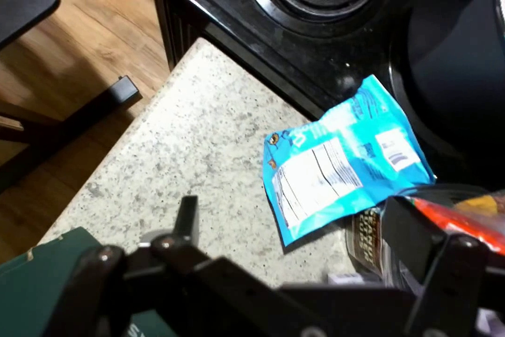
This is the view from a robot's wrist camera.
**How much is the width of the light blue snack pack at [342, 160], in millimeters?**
104 millimeters.

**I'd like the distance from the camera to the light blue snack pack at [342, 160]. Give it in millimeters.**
348 millimeters.

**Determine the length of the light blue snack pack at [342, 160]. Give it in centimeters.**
16.3 centimeters.

